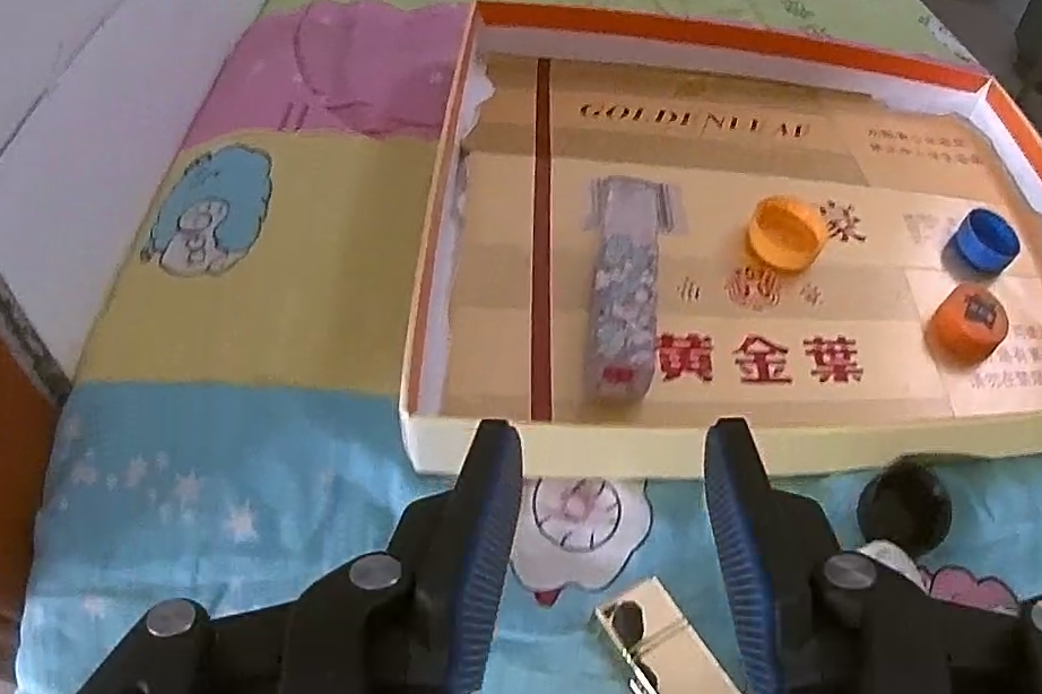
[request] Camera-wise, the gold box located at (x=684, y=690) or the yellow-orange cap located at (x=784, y=233), which is closer?
[reply] The gold box.
[request] Please tell me whether the blue cap located at (x=983, y=242) or the black cap located at (x=904, y=505) is farther from the camera.
[reply] The blue cap.
[request] What's the minimum gripper opening that fits around the patterned flat pack located at (x=623, y=288) in centimeters? A rough figure will do. Write numbers in words.
[reply] Two centimetres.
[request] The blue cap located at (x=983, y=242) and the black cap located at (x=904, y=505): distance in centimeters? A rough figure will do. Write numbers in words.
[reply] Sixteen centimetres.
